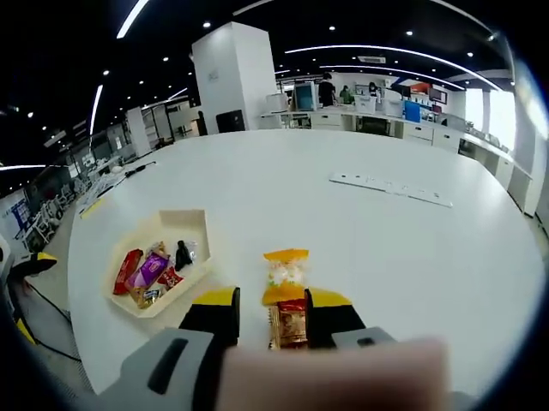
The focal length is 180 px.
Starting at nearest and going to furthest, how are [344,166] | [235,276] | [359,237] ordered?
[235,276] < [359,237] < [344,166]

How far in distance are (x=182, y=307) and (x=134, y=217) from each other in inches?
13.20

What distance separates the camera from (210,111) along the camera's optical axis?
2765 millimetres

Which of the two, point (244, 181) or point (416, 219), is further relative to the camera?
point (244, 181)

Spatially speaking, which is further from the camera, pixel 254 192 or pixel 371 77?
pixel 371 77

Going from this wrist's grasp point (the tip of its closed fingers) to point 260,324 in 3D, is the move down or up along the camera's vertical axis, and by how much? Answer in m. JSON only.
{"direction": "down", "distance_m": 0.058}

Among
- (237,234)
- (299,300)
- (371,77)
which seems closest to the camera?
(299,300)

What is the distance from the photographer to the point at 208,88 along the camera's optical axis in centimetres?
248.9

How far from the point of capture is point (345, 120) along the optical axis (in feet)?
6.579

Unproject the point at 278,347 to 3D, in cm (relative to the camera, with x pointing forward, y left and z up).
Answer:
(11.2, -0.4, -10.9)

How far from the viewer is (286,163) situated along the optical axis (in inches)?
19.42

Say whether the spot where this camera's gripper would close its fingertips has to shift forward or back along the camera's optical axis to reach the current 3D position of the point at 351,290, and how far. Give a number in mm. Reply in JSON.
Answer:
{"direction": "forward", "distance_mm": 38}

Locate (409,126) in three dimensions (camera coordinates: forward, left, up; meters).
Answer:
(1.426, -1.524, 0.926)

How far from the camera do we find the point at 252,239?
0.845 ft

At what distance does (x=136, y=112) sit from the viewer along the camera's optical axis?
14.385ft

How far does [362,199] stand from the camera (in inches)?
11.92

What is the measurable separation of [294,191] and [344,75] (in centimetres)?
693.2

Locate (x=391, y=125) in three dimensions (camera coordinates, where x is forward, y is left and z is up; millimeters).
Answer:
(2245, -1932, 1366)

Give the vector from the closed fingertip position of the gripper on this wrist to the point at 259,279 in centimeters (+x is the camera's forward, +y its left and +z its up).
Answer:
(7.1, 2.7, -2.6)

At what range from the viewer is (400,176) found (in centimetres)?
35.8

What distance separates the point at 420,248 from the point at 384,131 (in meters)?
3.061

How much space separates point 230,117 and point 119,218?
2448 millimetres

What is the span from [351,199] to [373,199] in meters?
0.045

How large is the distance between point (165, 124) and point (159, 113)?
0.529 m

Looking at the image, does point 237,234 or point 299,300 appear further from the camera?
point 237,234

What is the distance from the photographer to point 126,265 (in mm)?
201

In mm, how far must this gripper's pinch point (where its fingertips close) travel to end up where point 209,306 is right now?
67
